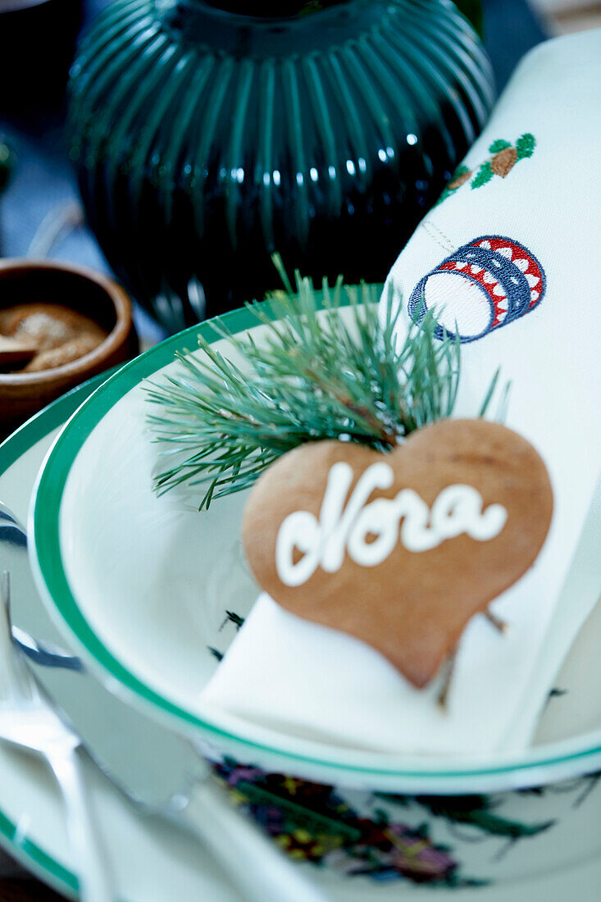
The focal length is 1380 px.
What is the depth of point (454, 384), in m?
0.40
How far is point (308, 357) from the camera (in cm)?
38.2
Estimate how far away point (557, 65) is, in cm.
48.8
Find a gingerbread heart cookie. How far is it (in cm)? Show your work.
Position in the image: (400, 535)
Opposite edges: (251, 562), (552, 506)
Span in pixels = √((552 − 251)² + (562 − 506)²) = 306 px
Physical span ≈ 7.8 cm
Depth = focal length × physical span ÷ span in pixels = 1380 × 7.8 ÷ 306 = 35.2 cm
